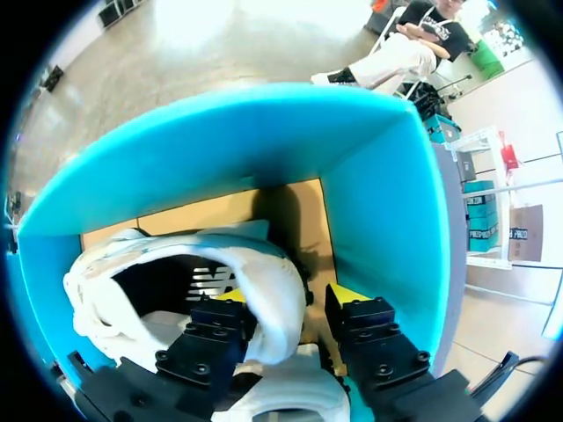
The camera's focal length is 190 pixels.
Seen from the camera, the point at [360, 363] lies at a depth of 5.0 cm.
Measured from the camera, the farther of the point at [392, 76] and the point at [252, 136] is the point at [392, 76].
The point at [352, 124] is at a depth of 7.3 cm.
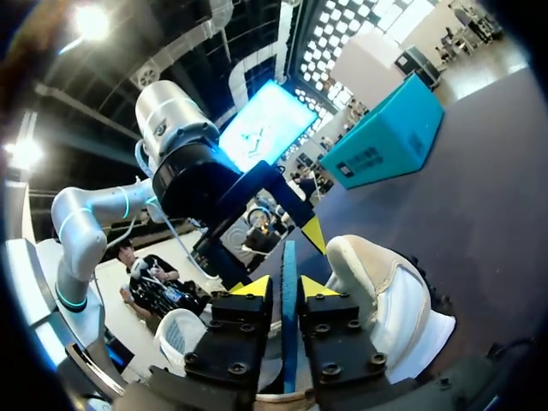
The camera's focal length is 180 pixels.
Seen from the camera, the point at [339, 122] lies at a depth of 624.5 cm.
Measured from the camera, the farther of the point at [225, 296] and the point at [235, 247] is the point at [235, 247].
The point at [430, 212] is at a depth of 19.3 cm.
